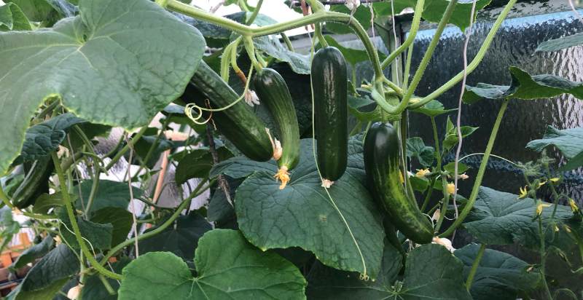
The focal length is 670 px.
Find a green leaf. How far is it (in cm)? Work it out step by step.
Location: (315, 212)
Edge pixels: (227, 173), (383, 233)
Span in pixels = sqrt((383 - 227)**2 + (233 - 173)**2) = 167 px
Physical span ~ 19.1 cm
Distance = focal length * physical span / span in pixels = 670 * 19.1 / 167 = 76.6 cm
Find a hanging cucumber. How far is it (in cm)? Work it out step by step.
Location: (330, 113)
Edge pixels: (329, 46), (331, 183)
Span in pixels = sqrt((331 - 329)**2 + (183 - 46)**2) = 137 px
Physical span ~ 15.9 cm
Distance = focal length * physical span / span in pixels = 670 * 15.9 / 137 = 77.8 cm
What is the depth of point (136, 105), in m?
0.609
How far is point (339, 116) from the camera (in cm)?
78.2
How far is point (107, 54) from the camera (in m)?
0.632
